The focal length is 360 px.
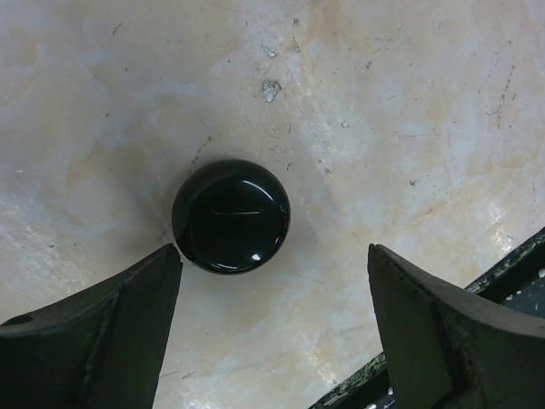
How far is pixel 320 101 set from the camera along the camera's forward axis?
0.16 meters

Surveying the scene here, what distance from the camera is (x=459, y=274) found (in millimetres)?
214

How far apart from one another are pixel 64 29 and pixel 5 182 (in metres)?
0.06

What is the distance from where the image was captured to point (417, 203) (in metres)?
0.19

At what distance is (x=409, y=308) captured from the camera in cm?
10.2

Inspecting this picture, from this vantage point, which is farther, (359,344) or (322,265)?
(359,344)

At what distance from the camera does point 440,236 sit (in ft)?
0.66

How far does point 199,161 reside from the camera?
0.15 metres

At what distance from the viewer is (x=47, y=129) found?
12.9 cm

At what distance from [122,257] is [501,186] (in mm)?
208

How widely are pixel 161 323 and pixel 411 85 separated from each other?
15.2 cm

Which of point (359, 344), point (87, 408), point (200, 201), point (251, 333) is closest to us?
point (87, 408)

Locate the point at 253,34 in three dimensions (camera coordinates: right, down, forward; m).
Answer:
(-0.007, -0.068, 0.142)

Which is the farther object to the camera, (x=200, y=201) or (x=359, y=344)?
(x=359, y=344)

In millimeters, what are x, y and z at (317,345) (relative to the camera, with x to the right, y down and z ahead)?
(25, 79, 196)

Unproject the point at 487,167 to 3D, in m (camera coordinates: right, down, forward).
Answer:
(0.121, -0.021, 0.198)

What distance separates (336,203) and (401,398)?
90 millimetres

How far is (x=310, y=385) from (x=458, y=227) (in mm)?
125

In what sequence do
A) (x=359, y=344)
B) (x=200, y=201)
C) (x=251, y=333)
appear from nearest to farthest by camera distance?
(x=200, y=201), (x=251, y=333), (x=359, y=344)

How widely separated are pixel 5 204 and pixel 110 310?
8.0 centimetres

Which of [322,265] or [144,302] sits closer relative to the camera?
[144,302]

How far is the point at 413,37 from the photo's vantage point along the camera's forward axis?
0.537 ft

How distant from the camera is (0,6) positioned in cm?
11.6
